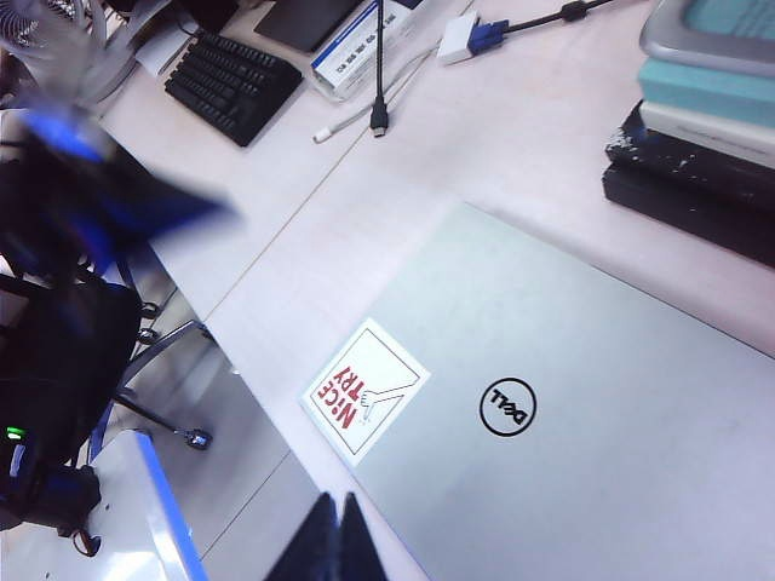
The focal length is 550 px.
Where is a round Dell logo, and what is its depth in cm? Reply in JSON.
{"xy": [506, 407], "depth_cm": 37.8}
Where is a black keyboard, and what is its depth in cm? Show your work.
Position in the image: (231, 84)
Opposite edges: (204, 119), (256, 49)
Span in the image = √((256 − 204)² + (119 − 49)²) = 87 px
Physical span ≈ 13.1 cm
Depth = focal length × physical span ÷ span in the image = 550 × 13.1 ÷ 87 = 82.8 cm
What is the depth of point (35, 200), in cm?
27.9
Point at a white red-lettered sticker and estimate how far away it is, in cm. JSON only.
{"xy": [362, 390], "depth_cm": 45.4}
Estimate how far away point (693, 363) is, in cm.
32.8
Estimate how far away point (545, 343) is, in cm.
38.5
